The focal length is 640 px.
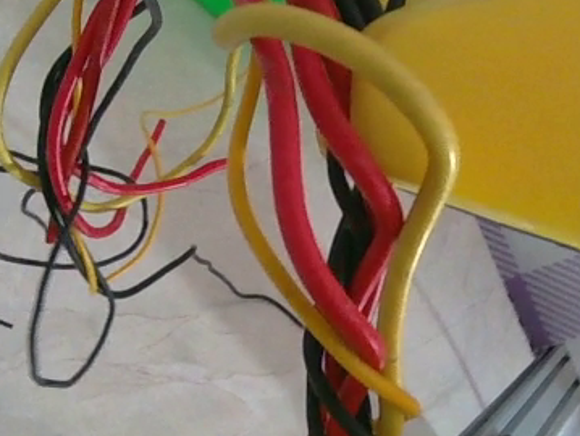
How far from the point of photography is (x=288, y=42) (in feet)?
0.214

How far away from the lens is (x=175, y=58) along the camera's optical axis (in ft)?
1.394

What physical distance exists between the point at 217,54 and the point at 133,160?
129mm

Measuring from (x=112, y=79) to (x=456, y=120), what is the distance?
0.342 meters

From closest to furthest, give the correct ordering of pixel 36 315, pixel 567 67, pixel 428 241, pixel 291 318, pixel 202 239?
pixel 567 67 < pixel 36 315 < pixel 202 239 < pixel 291 318 < pixel 428 241

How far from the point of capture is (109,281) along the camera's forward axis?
32.5 centimetres

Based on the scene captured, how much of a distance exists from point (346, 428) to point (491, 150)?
0.038 metres

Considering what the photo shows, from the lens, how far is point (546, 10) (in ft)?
0.197

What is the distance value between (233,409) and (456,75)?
315 millimetres

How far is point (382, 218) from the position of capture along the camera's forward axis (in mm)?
70

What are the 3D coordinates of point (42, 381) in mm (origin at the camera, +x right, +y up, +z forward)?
(-110, -73, 283)

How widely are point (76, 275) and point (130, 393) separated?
2.51 inches

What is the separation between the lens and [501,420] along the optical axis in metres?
0.551

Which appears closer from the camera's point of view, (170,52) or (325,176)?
(170,52)

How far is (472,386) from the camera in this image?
0.539 metres

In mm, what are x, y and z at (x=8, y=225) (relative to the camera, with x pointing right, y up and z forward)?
(-132, -4, 301)

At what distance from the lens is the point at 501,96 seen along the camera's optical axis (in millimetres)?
63

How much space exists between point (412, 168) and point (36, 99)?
312 millimetres

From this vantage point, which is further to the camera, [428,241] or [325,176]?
[428,241]

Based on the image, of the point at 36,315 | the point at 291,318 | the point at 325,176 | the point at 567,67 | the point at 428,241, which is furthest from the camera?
the point at 428,241

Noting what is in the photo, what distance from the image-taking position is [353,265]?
0.076 m

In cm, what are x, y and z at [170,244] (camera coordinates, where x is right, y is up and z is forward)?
(-6.8, -1.5, 36.5)

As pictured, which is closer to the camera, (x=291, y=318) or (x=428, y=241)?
(x=291, y=318)
